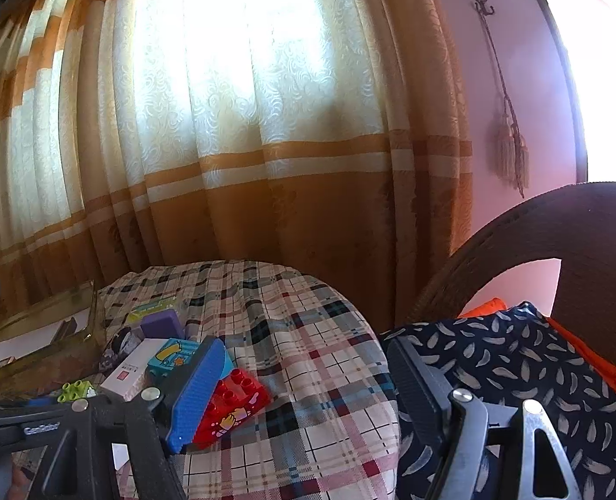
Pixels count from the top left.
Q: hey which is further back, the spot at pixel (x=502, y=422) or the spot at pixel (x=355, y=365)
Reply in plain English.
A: For the spot at pixel (x=502, y=422) versus the spot at pixel (x=355, y=365), the deeper object is the spot at pixel (x=355, y=365).
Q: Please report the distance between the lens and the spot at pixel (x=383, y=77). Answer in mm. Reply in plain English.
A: Looking through the camera, the spot at pixel (x=383, y=77) is about 349 millimeters away.
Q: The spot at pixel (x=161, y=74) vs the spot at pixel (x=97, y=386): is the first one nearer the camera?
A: no
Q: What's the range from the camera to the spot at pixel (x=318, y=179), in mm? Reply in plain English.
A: The spot at pixel (x=318, y=179) sits 501 millimeters from the camera.
